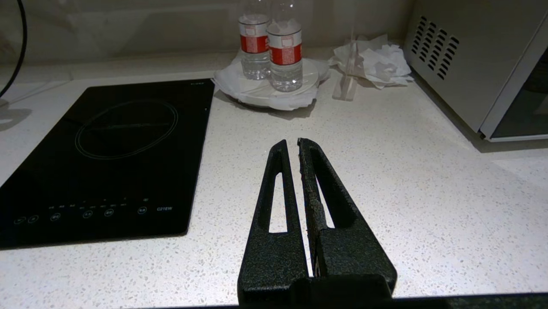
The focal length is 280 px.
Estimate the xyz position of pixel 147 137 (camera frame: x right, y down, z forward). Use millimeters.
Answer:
(-234, -33, 503)

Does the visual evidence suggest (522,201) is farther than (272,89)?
No

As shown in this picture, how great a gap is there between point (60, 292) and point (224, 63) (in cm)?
55.1

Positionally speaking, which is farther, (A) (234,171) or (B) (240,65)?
(B) (240,65)

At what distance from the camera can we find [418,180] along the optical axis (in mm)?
414

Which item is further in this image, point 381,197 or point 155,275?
point 381,197

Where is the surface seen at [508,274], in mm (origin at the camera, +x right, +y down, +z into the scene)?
(264, 135, 308)

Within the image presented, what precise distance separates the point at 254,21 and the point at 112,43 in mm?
376

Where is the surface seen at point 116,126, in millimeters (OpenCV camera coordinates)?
(-309, -56, 534)

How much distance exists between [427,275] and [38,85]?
2.945 ft

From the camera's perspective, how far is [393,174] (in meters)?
0.425

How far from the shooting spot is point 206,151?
0.475 metres

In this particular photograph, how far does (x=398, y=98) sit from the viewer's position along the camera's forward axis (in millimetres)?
578

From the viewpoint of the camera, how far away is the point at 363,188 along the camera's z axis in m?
0.405

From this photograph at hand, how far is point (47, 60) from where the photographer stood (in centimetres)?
67.4

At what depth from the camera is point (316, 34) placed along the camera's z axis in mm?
685

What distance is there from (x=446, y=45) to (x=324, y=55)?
274mm

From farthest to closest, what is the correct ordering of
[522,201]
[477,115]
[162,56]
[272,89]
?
[162,56], [272,89], [477,115], [522,201]

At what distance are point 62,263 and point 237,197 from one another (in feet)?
0.750

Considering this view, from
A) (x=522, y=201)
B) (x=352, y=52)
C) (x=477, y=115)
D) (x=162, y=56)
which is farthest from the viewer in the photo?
(x=162, y=56)

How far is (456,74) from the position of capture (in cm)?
48.9

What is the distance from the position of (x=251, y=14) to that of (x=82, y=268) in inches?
19.40

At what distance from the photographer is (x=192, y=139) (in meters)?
0.497
